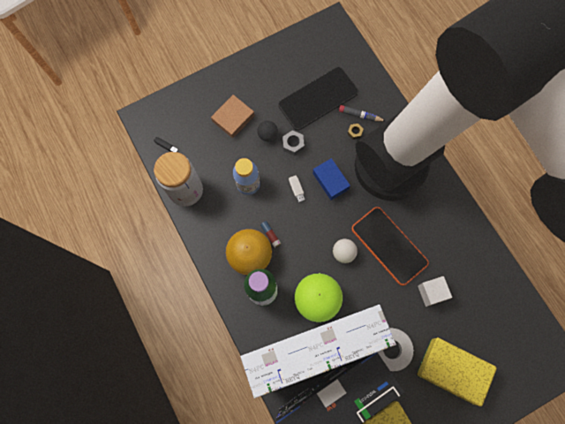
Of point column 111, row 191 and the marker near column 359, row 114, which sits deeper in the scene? point column 111, row 191
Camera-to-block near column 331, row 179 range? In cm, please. 97.4
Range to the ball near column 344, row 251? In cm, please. 91.9
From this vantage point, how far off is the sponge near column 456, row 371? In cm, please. 86.3
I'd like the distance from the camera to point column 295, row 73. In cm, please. 106.3
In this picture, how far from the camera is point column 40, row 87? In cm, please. 213.1
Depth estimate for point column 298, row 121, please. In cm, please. 102.6
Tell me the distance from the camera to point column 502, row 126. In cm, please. 203.8
